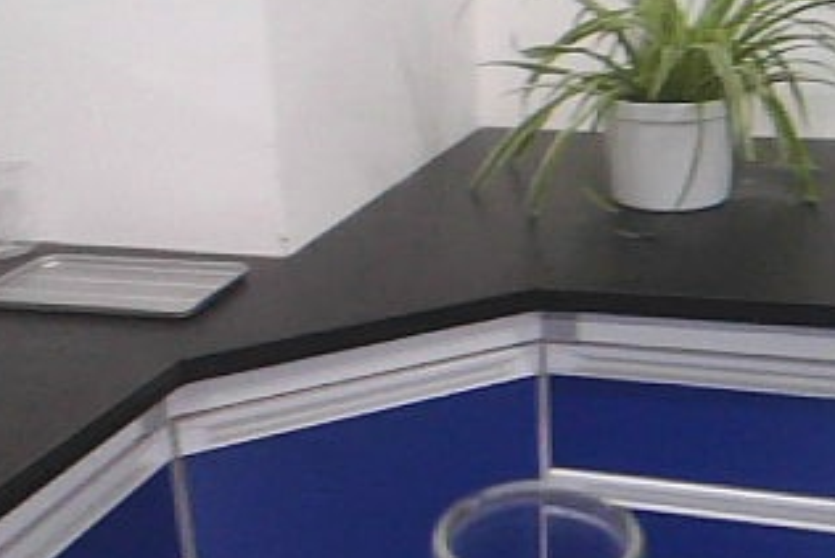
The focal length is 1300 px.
The direction the white pot near column 669, row 149 must move sideways to be horizontally centred in the image is left.
In this shot, the vertical image direction of the white pot near column 669, row 149 with respect to the plant is down.
For horizontal centring in the image, the plant has to move to the left.
